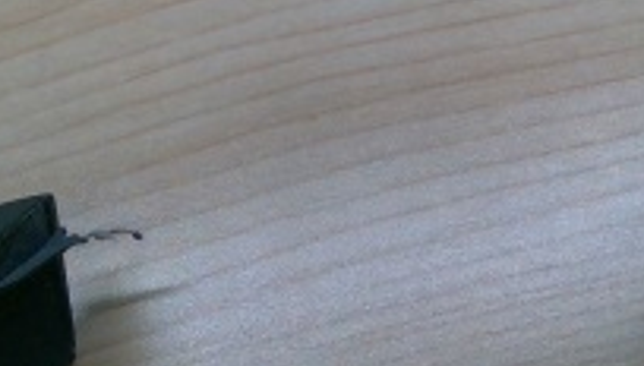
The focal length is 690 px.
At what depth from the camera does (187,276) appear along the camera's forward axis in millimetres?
131

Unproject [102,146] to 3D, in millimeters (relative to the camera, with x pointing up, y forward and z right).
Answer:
(8, 145, -46)

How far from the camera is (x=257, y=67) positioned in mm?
153

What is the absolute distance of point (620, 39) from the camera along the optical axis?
0.510ft

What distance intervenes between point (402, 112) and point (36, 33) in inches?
3.39

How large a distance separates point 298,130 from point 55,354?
0.231ft

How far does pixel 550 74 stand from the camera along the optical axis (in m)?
0.151

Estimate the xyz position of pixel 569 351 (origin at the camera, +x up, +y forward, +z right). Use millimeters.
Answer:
(-31, 123, 45)

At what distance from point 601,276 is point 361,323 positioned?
0.047 metres

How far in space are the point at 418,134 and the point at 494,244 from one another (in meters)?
0.029

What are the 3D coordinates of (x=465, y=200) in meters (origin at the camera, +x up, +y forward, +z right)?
(-0.004, 0.138, 0.029)

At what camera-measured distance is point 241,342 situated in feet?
0.411

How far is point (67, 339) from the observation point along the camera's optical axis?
0.109 meters

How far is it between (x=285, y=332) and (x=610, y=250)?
6.5 centimetres

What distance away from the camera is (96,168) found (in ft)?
0.468

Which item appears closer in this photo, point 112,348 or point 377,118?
point 112,348

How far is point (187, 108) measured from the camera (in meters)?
0.149

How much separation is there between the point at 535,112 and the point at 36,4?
0.117 meters

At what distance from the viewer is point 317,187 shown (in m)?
0.140

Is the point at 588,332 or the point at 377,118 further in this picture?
the point at 377,118
